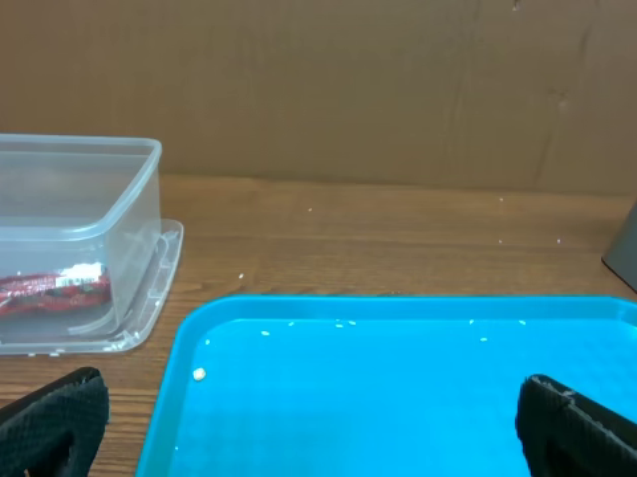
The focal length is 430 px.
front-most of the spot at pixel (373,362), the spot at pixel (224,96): The spot at pixel (373,362)
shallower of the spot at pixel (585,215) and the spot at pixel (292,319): The spot at pixel (292,319)
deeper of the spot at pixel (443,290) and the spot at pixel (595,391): The spot at pixel (443,290)
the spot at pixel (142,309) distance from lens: 35.5 cm
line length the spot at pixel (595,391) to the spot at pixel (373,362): 16.0 cm
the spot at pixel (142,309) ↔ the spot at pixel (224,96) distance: 31.5 cm
